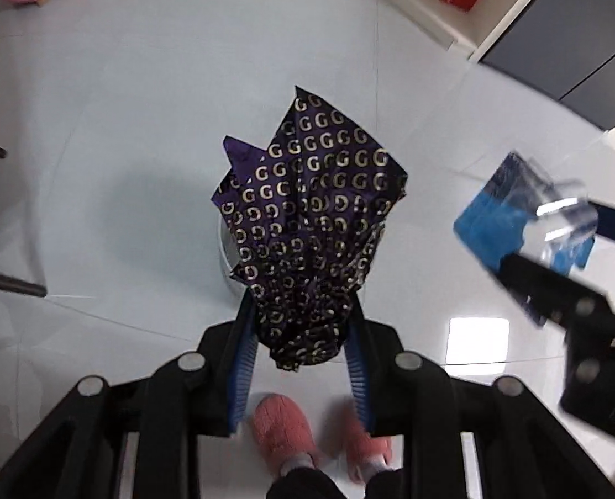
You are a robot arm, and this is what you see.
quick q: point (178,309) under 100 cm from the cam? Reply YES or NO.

YES

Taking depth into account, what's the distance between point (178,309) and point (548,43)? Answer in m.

That's roughly 1.330 m.

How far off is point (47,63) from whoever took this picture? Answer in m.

Depth: 0.678 m.

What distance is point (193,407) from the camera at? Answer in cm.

Close to 6.8 cm.

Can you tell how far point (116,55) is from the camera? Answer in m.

0.722 m or so.

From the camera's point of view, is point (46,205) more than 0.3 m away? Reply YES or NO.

YES

